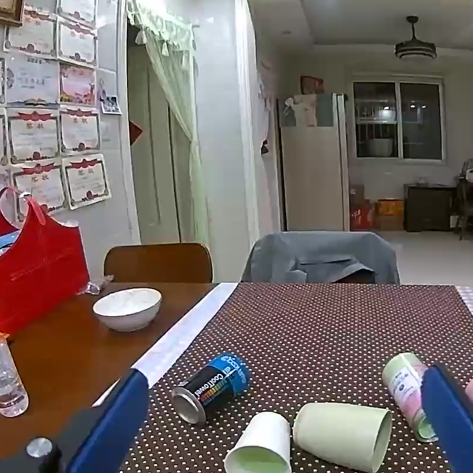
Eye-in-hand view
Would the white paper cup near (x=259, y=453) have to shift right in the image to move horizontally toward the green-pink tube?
yes
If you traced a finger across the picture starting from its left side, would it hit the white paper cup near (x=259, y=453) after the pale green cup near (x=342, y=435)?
no
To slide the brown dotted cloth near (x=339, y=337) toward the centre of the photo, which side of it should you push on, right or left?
right
